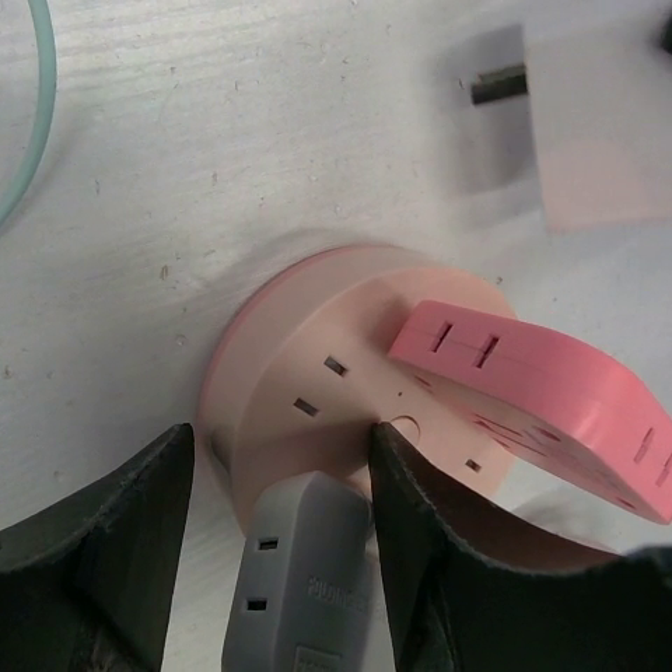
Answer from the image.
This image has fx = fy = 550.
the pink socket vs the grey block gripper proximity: The pink socket.
